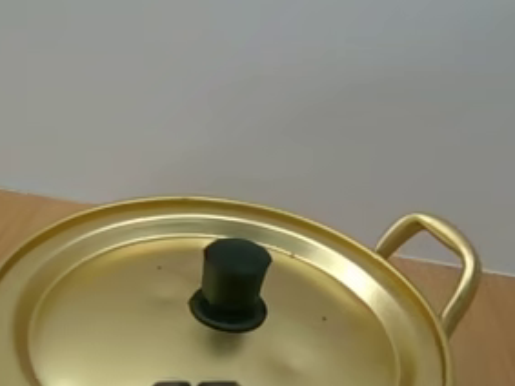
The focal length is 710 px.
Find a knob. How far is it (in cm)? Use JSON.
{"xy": [226, 304], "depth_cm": 23.4}
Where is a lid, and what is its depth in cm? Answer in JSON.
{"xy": [117, 304], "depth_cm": 24.2}
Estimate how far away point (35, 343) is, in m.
0.220
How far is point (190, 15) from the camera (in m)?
0.378
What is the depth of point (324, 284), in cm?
28.5
